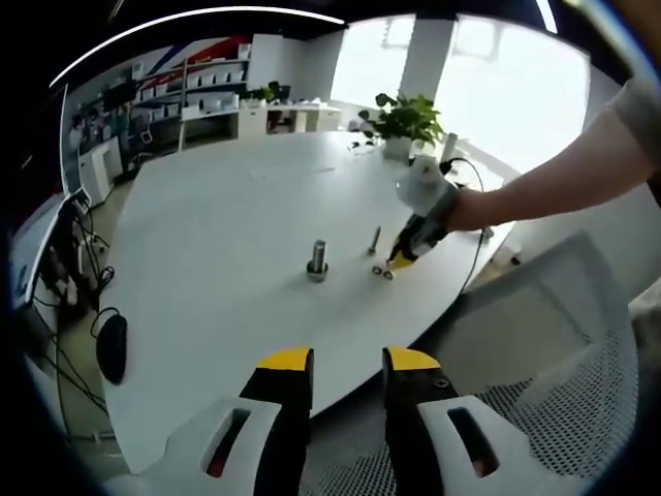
1. Report the depth value at the spot at pixel (455,253). Measure in meters. Leave out the unit.
0.478
2. Report the depth value at the spot at pixel (309,202). Measure in meters. Leave out the unit.
0.534
3. Report the depth value at the spot at pixel (501,141). Measure in meters. Leave out the unit.
1.850
4. Report the depth value at the spot at pixel (316,285). Measure in meters. Leave out the unit.
0.343
5. Report the depth value at the spot at pixel (531,233). Measure in meters. Leave out the unit.
1.691
